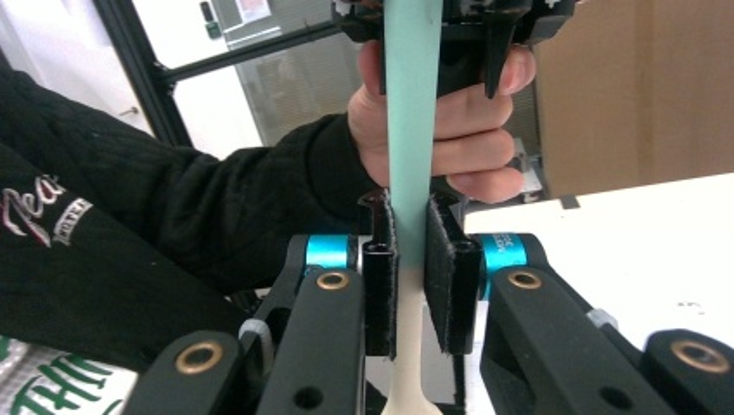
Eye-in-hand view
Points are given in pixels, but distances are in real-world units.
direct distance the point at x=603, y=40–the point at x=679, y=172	0.663 meters
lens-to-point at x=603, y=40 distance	1.477 meters
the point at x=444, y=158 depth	0.193 meters
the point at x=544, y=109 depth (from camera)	1.631 meters
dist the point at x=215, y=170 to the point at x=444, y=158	0.258 meters
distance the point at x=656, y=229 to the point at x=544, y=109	1.407 meters
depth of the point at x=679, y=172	1.601 meters
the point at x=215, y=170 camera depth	0.369 meters
